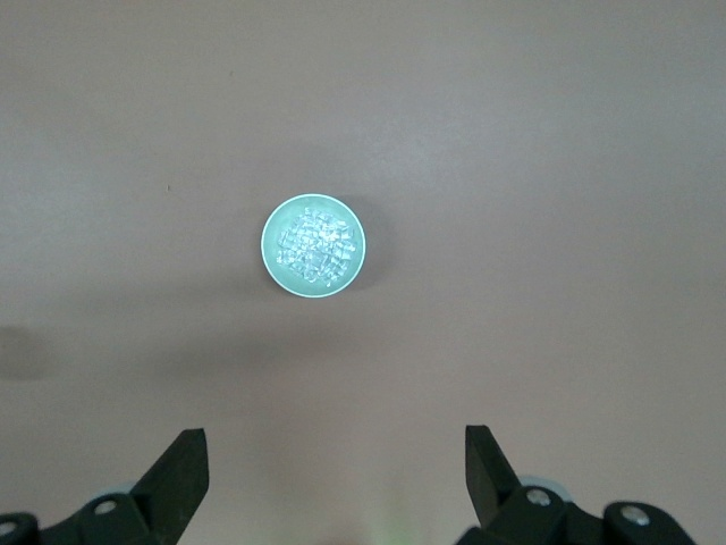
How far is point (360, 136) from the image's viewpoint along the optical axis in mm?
596

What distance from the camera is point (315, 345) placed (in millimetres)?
643

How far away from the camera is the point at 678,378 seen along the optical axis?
0.666 meters

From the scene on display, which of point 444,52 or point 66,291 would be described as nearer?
point 444,52

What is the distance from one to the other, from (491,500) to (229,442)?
2.065 feet

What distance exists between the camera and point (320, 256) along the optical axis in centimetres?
59.6

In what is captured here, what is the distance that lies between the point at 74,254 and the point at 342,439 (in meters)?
0.470

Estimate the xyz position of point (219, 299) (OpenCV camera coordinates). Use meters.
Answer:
(-0.209, 0.036, 0.628)

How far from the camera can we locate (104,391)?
64.6 centimetres

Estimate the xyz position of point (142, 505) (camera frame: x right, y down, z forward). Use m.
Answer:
(-0.057, 0.059, 0.111)

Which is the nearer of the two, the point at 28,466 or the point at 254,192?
the point at 254,192

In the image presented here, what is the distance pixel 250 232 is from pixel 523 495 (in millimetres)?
558

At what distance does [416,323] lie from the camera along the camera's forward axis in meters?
0.641

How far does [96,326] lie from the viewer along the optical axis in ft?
2.065

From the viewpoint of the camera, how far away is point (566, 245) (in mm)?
628

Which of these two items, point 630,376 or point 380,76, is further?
point 630,376

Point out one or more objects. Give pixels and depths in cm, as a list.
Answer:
- pale green round bowl [273, 261]: 58.6 cm

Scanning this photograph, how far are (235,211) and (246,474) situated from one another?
400 mm
